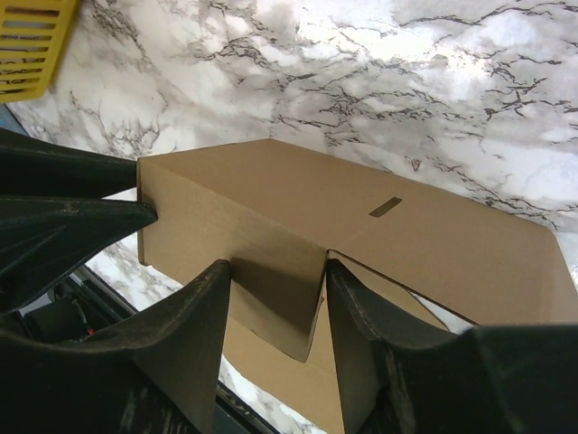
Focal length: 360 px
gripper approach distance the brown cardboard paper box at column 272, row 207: 0.5 inches
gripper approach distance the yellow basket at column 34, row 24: 9.8 inches
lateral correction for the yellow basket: left
